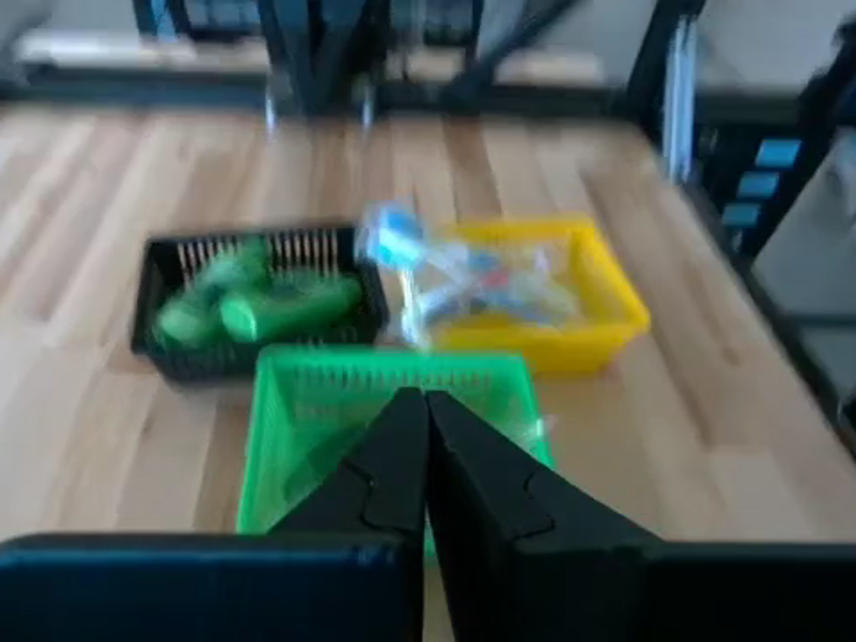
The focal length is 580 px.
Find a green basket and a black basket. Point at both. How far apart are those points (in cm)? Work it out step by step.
Green basket: at (323, 386), depth ~ 34.6 cm
Black basket: at (316, 248), depth ~ 42.7 cm
Difference across the image ~ 9.4 cm
Depth difference = 42.7 - 34.6 = 8.1 cm
Distance = sqrt(difference across the image**2 + depth difference**2) = sqrt(9.4**2 + 8.1**2) = 12.4 cm
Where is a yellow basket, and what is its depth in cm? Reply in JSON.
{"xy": [573, 348], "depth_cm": 37.3}
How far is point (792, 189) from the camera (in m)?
0.703
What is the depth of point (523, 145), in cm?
62.5
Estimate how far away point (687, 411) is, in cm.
38.8
